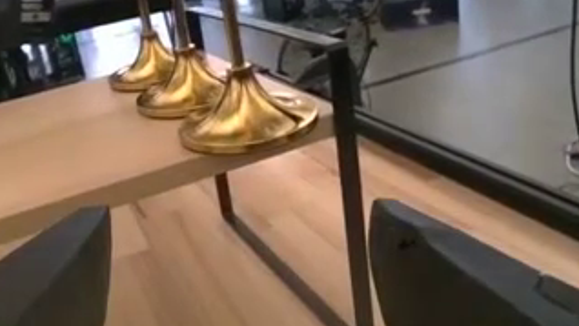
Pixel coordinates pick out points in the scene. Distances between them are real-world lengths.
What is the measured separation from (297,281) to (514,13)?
14.696 ft

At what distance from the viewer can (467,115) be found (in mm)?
2925

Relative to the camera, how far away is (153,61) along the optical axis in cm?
38.4

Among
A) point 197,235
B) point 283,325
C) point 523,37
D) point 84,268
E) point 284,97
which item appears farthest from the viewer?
point 523,37

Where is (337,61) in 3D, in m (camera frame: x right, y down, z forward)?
(0.021, -0.047, 0.277)

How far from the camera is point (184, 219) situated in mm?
512

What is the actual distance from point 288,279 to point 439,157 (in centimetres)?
19.4

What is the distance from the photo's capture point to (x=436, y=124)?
288.6cm

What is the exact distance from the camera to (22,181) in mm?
259

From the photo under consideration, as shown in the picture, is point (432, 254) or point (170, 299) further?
point (170, 299)

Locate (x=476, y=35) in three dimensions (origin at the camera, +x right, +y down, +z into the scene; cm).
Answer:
(121.8, -85.5, 413.6)

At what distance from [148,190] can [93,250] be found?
17.2 centimetres

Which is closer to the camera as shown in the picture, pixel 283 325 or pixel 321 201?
pixel 283 325

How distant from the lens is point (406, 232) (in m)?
0.097

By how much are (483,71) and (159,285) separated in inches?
129.30

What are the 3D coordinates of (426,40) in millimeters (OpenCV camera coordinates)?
(912, -833, 4172)

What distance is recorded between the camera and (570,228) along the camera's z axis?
43.1 cm

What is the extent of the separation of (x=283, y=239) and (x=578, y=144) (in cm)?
232.1

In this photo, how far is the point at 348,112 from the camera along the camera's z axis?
11.33 inches

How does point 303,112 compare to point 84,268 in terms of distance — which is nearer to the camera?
point 84,268

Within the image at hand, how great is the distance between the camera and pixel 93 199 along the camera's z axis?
24.3cm

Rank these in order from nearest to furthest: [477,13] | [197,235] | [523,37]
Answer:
[197,235]
[523,37]
[477,13]

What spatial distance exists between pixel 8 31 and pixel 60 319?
54.4 centimetres
